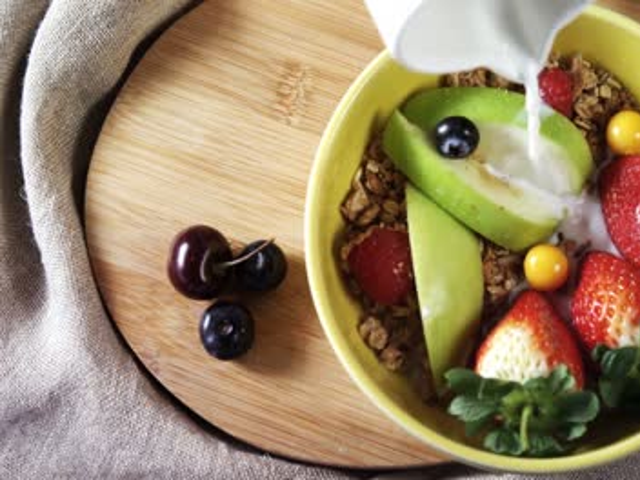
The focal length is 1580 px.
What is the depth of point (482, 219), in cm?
54.7
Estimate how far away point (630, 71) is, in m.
0.57
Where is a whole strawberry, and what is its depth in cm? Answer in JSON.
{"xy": [526, 384], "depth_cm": 50.4}
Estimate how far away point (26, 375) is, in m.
0.60
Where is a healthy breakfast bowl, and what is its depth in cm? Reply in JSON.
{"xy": [510, 233], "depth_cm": 55.2}
